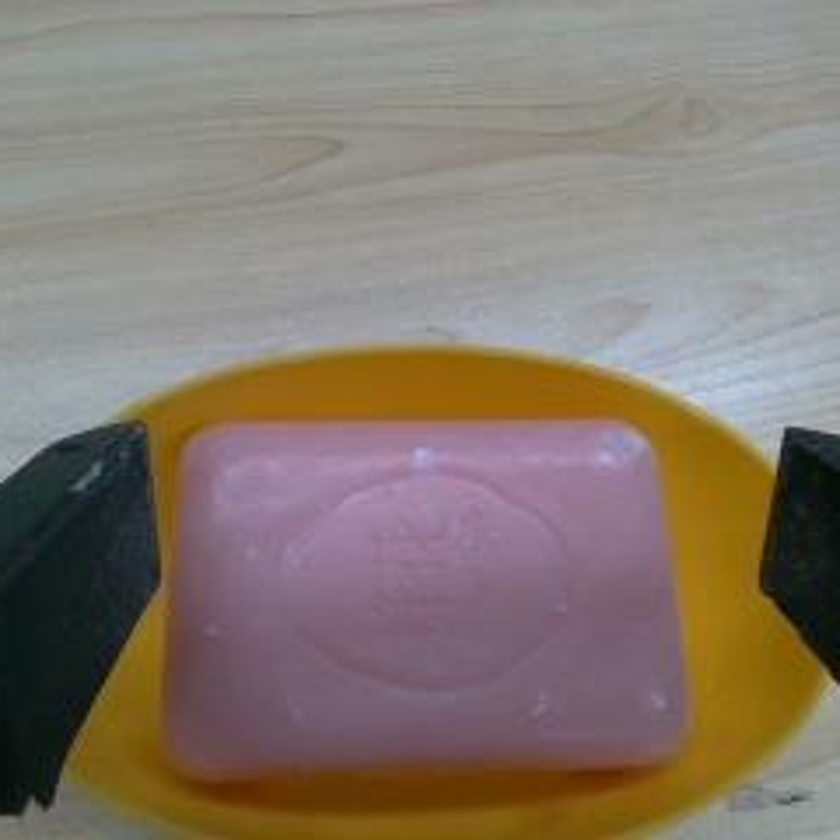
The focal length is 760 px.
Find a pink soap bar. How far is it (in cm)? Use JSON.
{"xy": [425, 610], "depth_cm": 10.9}
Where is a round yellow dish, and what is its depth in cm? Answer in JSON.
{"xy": [365, 383], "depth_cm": 12.7}
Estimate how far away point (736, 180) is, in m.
0.214
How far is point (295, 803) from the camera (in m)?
0.110
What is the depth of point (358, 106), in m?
0.215
